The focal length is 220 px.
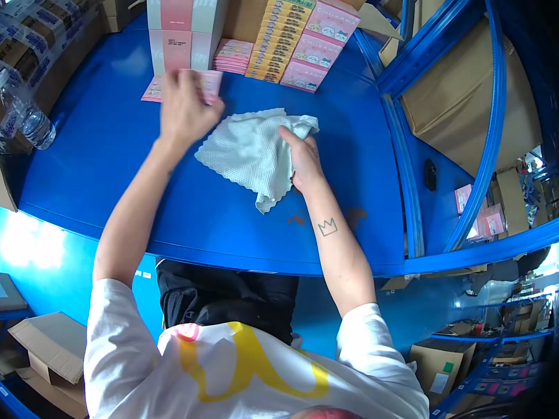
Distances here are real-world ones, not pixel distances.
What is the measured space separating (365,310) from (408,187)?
0.361 metres

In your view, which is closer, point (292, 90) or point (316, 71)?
point (316, 71)

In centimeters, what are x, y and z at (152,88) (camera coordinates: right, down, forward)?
(-26.3, -25.4, 34.0)

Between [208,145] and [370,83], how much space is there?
621 millimetres

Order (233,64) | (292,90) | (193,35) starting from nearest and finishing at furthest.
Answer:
(193,35) → (233,64) → (292,90)

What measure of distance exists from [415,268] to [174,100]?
2.014 feet

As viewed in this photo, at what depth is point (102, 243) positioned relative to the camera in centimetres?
21.7

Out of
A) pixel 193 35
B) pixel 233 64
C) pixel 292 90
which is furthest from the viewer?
pixel 292 90

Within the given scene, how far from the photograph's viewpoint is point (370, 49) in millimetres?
726

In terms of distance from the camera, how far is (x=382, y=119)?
56.3cm

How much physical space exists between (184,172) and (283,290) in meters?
0.448

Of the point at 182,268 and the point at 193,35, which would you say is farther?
the point at 182,268

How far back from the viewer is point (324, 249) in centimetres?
35.4

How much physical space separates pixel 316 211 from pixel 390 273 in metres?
0.265

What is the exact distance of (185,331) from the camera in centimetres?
35.9

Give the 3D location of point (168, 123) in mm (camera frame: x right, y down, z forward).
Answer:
(-164, -127, 270)

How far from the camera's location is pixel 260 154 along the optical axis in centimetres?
36.0

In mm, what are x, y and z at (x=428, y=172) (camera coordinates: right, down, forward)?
(465, -106, 540)

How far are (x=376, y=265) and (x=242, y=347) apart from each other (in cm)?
32.0

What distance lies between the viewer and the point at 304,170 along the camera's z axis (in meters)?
0.338

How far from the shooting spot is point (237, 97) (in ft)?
1.336

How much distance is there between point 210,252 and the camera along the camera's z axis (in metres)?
0.324
